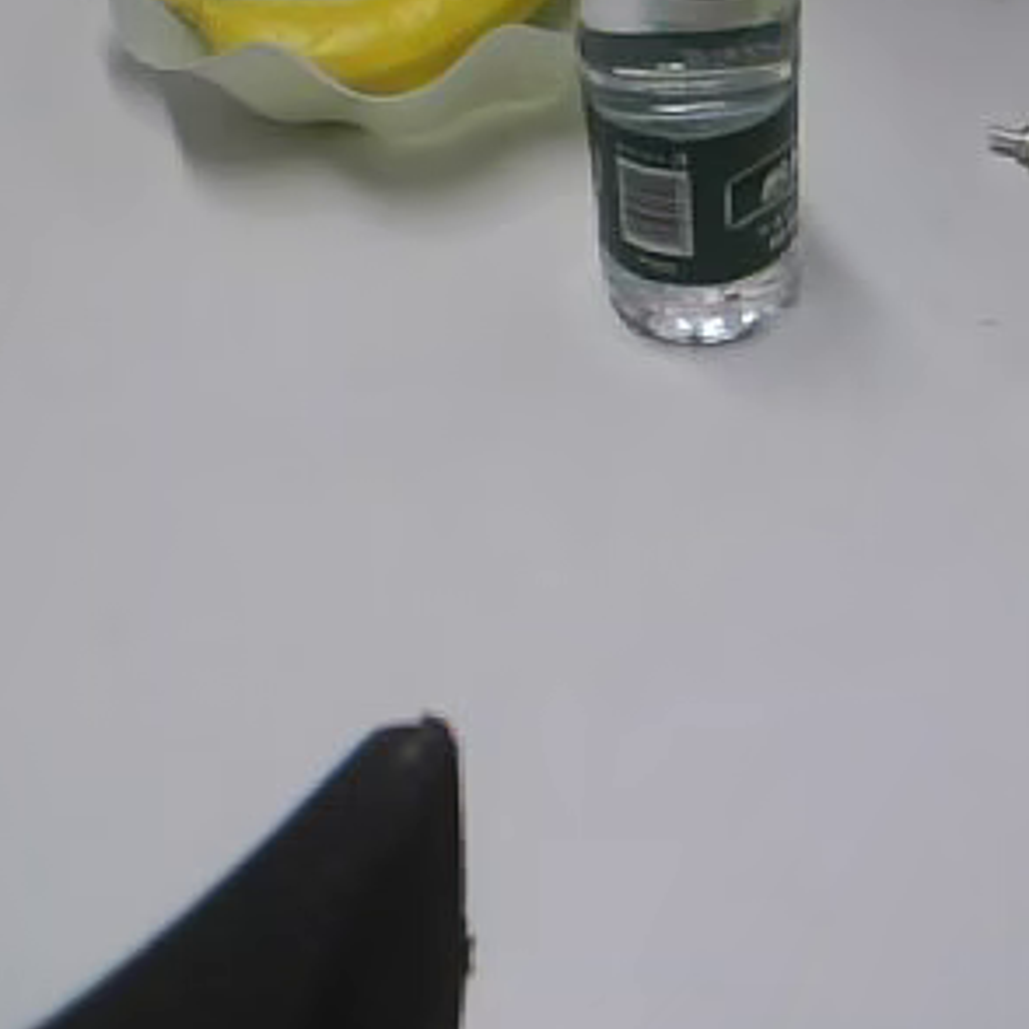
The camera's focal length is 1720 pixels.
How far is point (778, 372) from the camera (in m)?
0.485
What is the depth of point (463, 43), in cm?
56.0
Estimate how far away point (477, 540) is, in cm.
44.6
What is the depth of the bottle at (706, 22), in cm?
42.8
